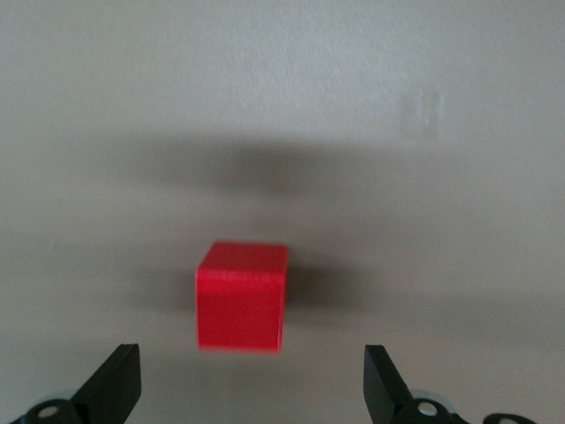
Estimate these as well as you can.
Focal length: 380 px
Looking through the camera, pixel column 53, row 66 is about nine inches away.
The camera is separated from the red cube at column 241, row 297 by eight inches.
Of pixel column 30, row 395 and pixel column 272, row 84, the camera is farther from pixel column 30, row 395.
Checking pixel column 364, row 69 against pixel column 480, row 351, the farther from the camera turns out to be pixel column 480, row 351.
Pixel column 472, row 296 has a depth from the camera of ten inches.
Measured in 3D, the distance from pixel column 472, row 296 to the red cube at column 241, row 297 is six inches.
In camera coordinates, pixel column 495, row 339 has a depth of ten inches.
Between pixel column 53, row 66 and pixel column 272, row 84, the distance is five inches.
